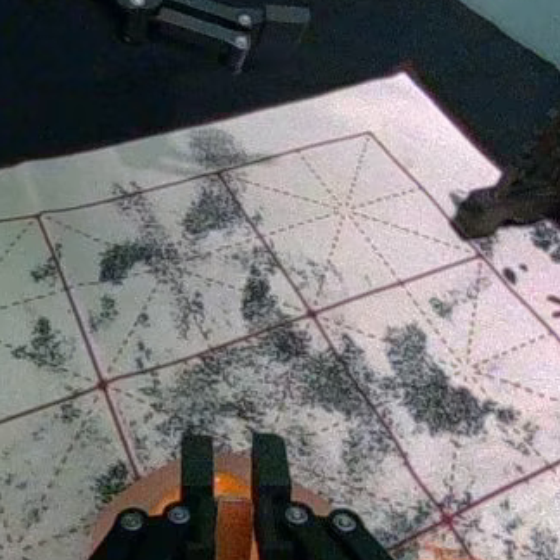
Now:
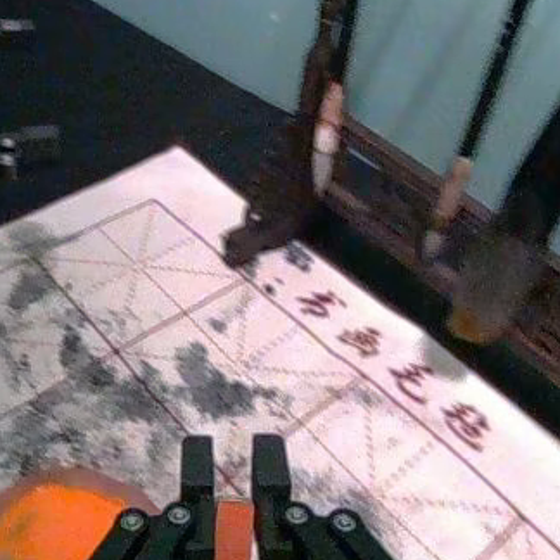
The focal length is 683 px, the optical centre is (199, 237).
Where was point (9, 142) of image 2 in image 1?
[246, 20]
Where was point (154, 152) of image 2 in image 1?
[376, 75]
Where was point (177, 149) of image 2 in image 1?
[403, 76]
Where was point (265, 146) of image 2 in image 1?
[511, 92]
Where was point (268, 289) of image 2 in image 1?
[509, 275]
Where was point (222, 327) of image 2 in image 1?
[446, 312]
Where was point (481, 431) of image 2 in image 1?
out of view
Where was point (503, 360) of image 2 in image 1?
out of view
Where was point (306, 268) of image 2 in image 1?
out of view
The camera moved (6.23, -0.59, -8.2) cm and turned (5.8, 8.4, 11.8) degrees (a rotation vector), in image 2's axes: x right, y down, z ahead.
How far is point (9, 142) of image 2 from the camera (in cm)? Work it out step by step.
In image 1: (246, 20)
Lens distortion: small
With the camera's turn undone = (246, 20) rotated by (-5.8, -8.4, -11.8) degrees = (109, 98)
Parallax in x = 109 − 9 = 100 px
Pixels from centre = 109 − 199 = -90 px
Depth = (focal length × move right − pixels from centre × move ahead) ÷ parallax = (683 × 6.23 − (-90) × (-8.2)) ÷ 100 = (4255.09 − 738) ÷ 100 = 3517.09 ÷ 100 = 35.2 cm
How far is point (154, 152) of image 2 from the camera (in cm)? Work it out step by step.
In image 1: (376, 75)
Lens distortion: small
With the camera's turn undone = (376, 75) rotated by (-5.8, -8.4, -11.8) degrees = (242, 128)
Parallax in x = 242 − 154 = 88 px
Pixels from centre = 242 − 199 = 43 px
Depth = (focal length × move right − pixels from centre × move ahead) ÷ parallax = (683 × 6.23 − 43 × (-8.2)) ÷ 88 = (4255.09 − (-352.6)) ÷ 88 = 4607.69 ÷ 88 = 52.4 cm
